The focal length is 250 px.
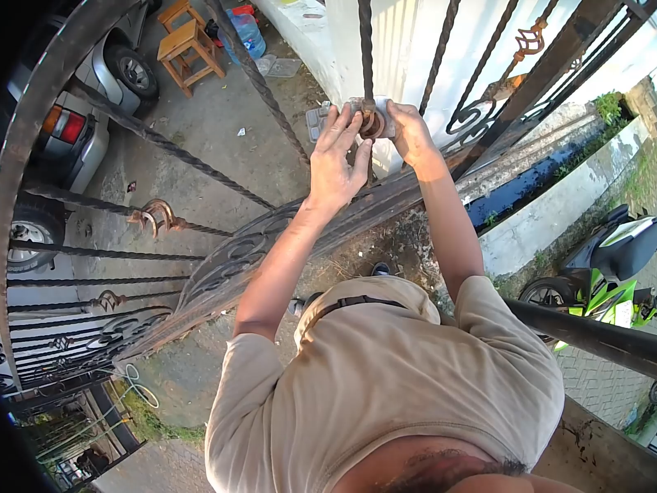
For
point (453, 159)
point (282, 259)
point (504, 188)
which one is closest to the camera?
point (282, 259)

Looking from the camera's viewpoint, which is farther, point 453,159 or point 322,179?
point 453,159

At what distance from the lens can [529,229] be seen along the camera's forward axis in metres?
1.445

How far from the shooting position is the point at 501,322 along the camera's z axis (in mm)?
251

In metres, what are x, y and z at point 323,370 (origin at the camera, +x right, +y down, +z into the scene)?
(-0.009, 0.150, 0.280)

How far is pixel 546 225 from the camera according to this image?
138.9 cm

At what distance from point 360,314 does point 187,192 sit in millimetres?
1495

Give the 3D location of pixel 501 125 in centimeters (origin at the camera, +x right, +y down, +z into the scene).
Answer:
(39.4, -28.7, 43.4)

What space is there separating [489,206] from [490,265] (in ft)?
2.403

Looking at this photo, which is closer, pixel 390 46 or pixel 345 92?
pixel 390 46

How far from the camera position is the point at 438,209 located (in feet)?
1.259

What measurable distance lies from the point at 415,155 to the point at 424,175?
0.123 feet

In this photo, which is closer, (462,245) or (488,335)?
(488,335)

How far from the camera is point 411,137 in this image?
0.341 metres

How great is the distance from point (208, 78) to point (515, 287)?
2.809 metres

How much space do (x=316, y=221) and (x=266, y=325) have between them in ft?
0.574

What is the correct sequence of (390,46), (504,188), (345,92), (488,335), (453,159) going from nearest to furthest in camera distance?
(488,335) < (390,46) < (453,159) < (345,92) < (504,188)

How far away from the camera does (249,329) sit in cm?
35.6

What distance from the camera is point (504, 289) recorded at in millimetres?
1431

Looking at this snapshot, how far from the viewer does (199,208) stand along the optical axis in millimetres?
1452

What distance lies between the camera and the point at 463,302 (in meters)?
0.325

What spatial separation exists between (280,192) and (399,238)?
735 millimetres

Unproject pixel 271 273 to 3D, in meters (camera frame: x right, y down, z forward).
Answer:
(-0.085, 0.040, 0.365)
